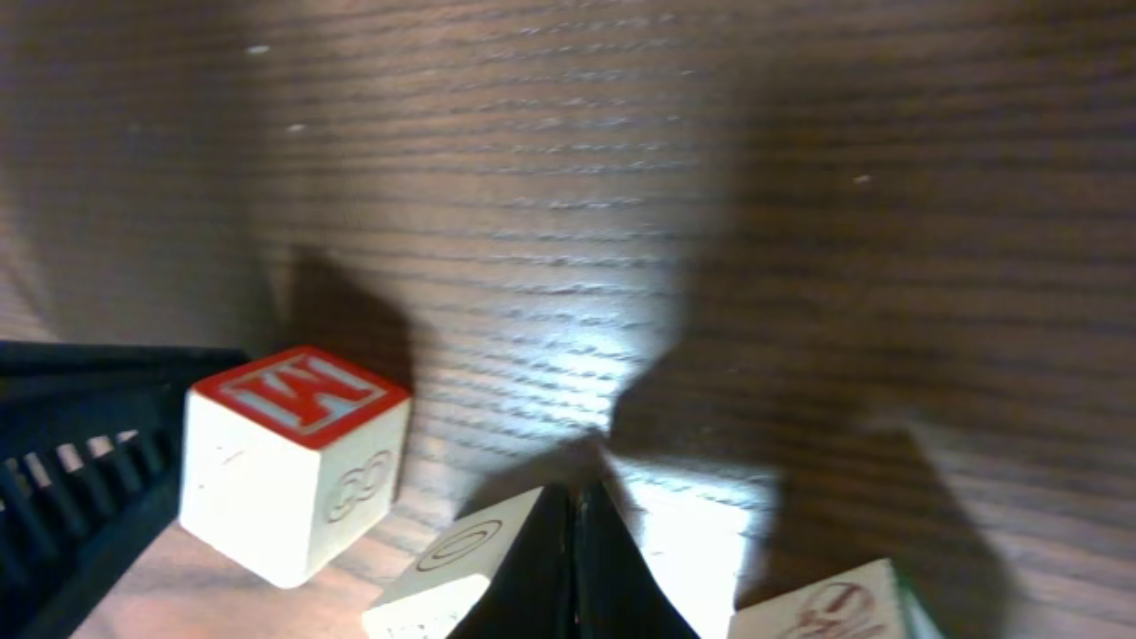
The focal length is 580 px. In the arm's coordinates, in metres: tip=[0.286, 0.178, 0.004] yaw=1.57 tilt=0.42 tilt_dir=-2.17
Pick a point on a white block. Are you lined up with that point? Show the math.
White block: pixel (297, 418)
Where the gripper would land: (592, 485)
Offset right in the picture: about -0.048 m
Offset up in the picture: about 0.015 m
Picture right, in the arm's axes = (cos(yaw), sin(yaw)) = (cos(1.57), sin(1.57)) = (0.001, 1.000)
Picture up, in the arm's axes = (-sin(yaw), cos(yaw)) = (-1.000, 0.001)
Move = offset right * picture right + offset up * picture up = -0.048 * (0.001, 1.000) + 0.015 * (-1.000, 0.001) = (-0.015, -0.048) m
Goal = tip + move = (0.286, 0.178) + (-0.015, -0.048) = (0.271, 0.130) m
Distance to move = sqrt((-0.015)^2 + (-0.048)^2) = 0.050 m
Lined up (within 0.02 m)? 0.050 >= 0.02, so no
